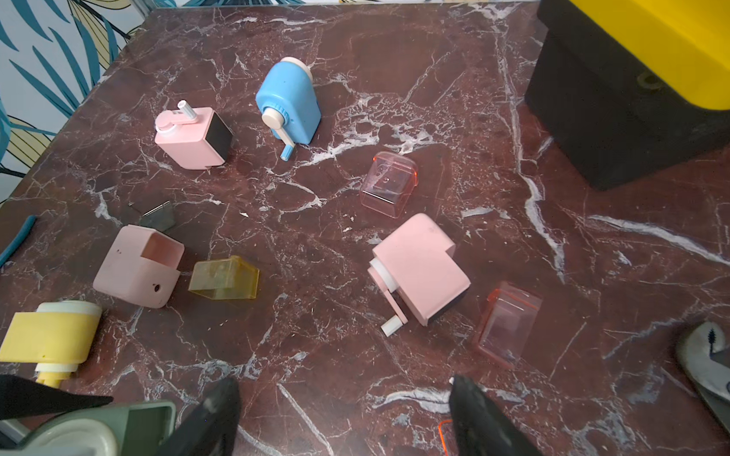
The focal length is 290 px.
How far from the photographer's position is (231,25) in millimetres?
554

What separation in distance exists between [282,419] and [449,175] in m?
0.30

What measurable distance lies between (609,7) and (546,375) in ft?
0.90

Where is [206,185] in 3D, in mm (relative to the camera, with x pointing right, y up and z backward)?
(-232, 58, -406)

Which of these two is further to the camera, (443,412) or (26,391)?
(443,412)

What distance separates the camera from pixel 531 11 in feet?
1.45

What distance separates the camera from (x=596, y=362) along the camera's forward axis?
267mm

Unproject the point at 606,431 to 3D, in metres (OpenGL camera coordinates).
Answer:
(0.191, -0.151, -0.249)

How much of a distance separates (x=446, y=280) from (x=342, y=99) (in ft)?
0.98

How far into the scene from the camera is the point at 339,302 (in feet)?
1.04

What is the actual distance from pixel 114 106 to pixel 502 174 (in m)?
0.67

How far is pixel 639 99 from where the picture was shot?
0.746 feet

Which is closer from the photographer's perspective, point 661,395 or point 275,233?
point 661,395

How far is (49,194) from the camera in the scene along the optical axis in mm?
449

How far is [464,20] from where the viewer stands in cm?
45.6

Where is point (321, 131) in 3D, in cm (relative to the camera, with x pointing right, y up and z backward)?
(-6.4, 13.0, -41.3)

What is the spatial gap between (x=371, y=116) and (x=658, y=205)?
32.2 centimetres

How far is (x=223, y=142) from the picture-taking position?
1.285 feet

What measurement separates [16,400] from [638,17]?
44.3 cm

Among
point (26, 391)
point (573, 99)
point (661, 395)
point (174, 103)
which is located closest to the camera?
point (26, 391)

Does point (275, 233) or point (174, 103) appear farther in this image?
point (174, 103)

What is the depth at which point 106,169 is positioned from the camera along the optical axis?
450 mm

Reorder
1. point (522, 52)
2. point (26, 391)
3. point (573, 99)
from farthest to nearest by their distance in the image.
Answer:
1. point (522, 52)
2. point (573, 99)
3. point (26, 391)
